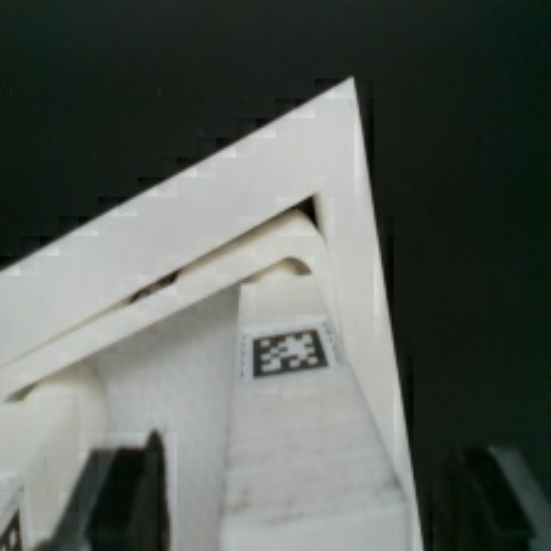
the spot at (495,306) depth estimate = 0.197 m
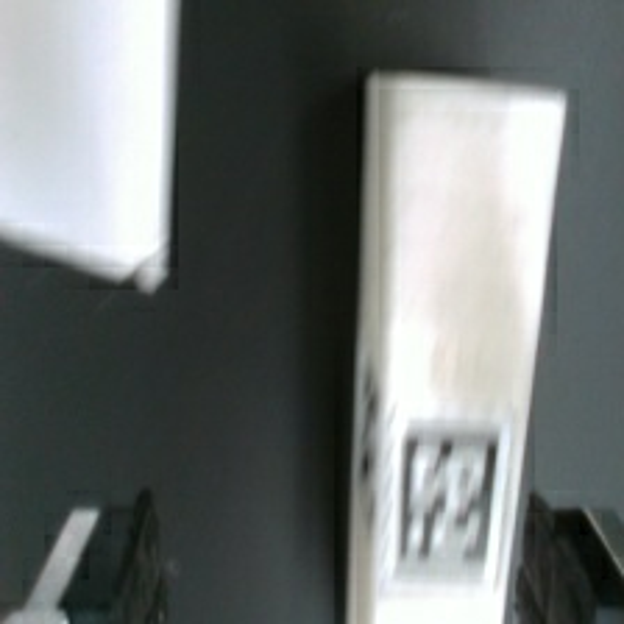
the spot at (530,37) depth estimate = 0.123 m
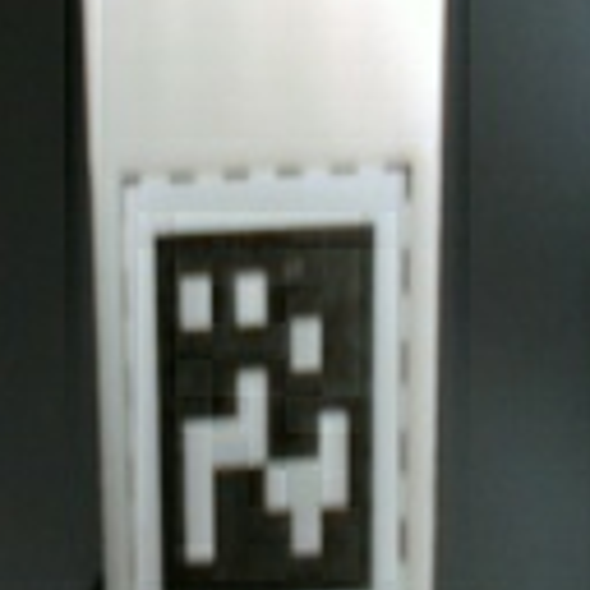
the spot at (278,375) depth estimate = 0.074 m
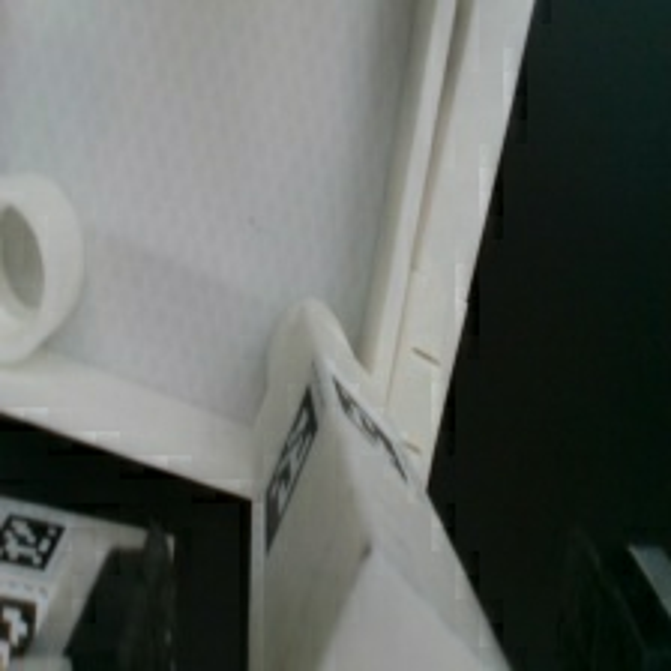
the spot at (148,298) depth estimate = 0.180 m
